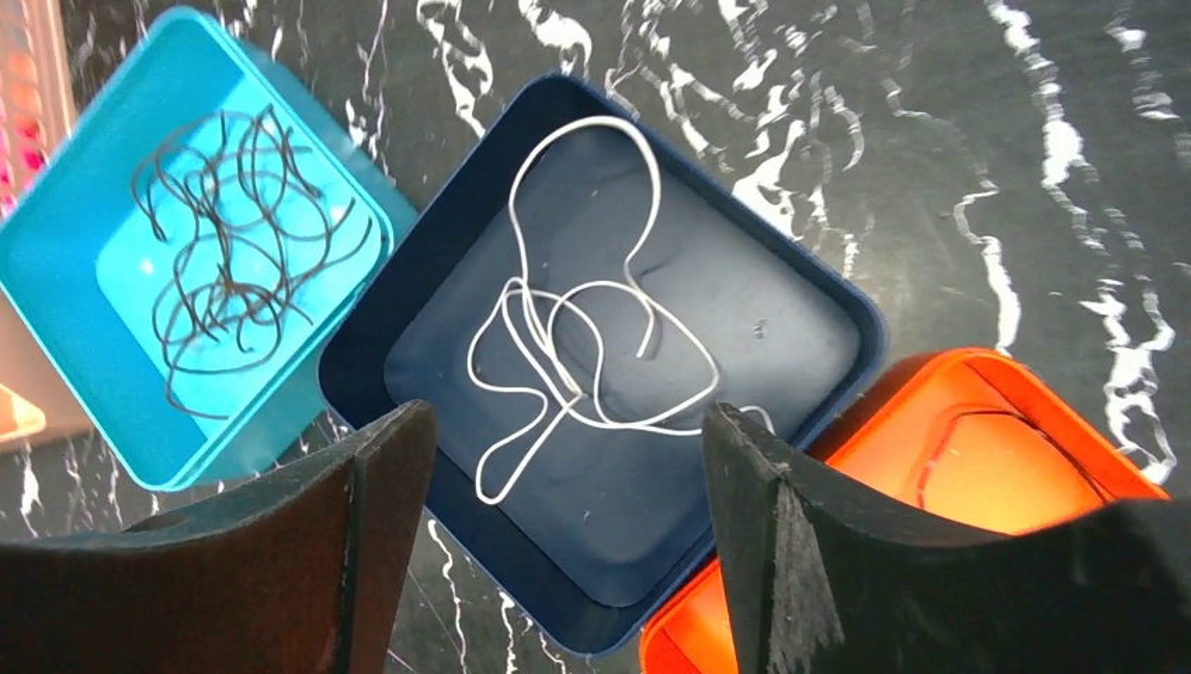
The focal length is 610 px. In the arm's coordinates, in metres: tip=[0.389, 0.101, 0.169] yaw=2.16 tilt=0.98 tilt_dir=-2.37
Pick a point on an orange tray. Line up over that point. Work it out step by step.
Orange tray: at (961, 438)
Spot straight below the gripper: (659, 405)
Error right in the picture: about 0.131 m
Error up in the picture: about -0.015 m
Picture right, in the arm's axes = (cos(yaw), sin(yaw)) = (cos(2.16), sin(2.16)) = (-0.556, 0.831)
Picture up, in the arm's axes = (-sin(yaw), cos(yaw)) = (-0.831, -0.556)
Move = error right * picture right + error up * picture up = 0.131 * (-0.556, 0.831) + (-0.015) * (-0.831, -0.556) = (-0.060, 0.117) m
New position = tip + move = (0.389, 0.101) + (-0.060, 0.117) = (0.329, 0.218) m
Length of the move = sqrt((-0.060)^2 + 0.117^2) = 0.131 m
Lined up already (within 0.02 m)? 0.131 >= 0.02, so no
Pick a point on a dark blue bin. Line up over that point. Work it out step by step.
Dark blue bin: at (593, 541)
Spot straight below the gripper: (659, 405)
Error right in the picture: about -0.034 m
Error up in the picture: about -0.066 m
Picture right, in the arm's axes = (cos(yaw), sin(yaw)) = (cos(2.16), sin(2.16)) = (-0.556, 0.831)
Picture up, in the arm's axes = (-sin(yaw), cos(yaw)) = (-0.831, -0.556)
Move = error right * picture right + error up * picture up = -0.034 * (-0.556, 0.831) + (-0.066) * (-0.831, -0.556) = (0.074, 0.008) m
New position = tip + move = (0.389, 0.101) + (0.074, 0.008) = (0.463, 0.109) m
Length of the move = sqrt(0.074^2 + 0.008^2) = 0.074 m
Lined up already (within 0.02 m)? 0.074 >= 0.02, so no
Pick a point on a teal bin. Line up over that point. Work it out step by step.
Teal bin: at (84, 260)
Spot straight below the gripper: (659, 405)
Error right in the picture: about -0.352 m
Error up in the picture: about 0.090 m
Picture right, in the arm's axes = (cos(yaw), sin(yaw)) = (cos(2.16), sin(2.16)) = (-0.556, 0.831)
Picture up, in the arm's axes = (-sin(yaw), cos(yaw)) = (-0.831, -0.556)
Move = error right * picture right + error up * picture up = -0.352 * (-0.556, 0.831) + 0.090 * (-0.831, -0.556) = (0.121, -0.343) m
New position = tip + move = (0.389, 0.101) + (0.121, -0.343) = (0.510, -0.242) m
Length of the move = sqrt(0.121^2 + (-0.343)^2) = 0.364 m
Lined up already (within 0.02 m)? 0.364 >= 0.02, so no
